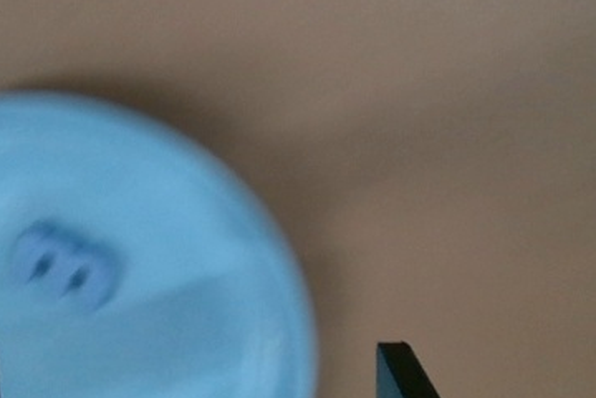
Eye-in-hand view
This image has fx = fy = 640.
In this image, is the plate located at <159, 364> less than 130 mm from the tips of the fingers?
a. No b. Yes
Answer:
b
